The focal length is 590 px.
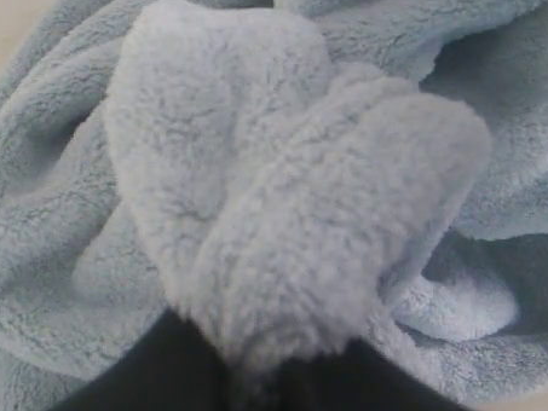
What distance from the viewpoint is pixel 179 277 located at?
0.103 m

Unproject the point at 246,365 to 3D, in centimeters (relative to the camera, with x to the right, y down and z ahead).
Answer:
(-0.4, 2.3, 8.9)

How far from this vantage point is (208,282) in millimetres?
98

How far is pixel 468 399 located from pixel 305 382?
0.153 meters

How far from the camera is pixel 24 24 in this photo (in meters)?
0.232

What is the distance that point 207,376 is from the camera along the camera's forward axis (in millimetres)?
72

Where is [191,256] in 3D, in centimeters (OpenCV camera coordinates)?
(-1.4, 0.9, 10.5)

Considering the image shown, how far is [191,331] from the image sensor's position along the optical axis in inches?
3.32

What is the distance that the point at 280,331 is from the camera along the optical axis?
8.6 cm

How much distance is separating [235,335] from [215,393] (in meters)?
0.019

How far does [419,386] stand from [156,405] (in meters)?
0.030

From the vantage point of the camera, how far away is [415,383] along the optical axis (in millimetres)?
73

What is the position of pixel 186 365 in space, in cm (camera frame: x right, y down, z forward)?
(-1.1, 2.0, 7.4)

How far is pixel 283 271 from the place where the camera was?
94 mm

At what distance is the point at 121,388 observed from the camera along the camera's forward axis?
0.068 metres
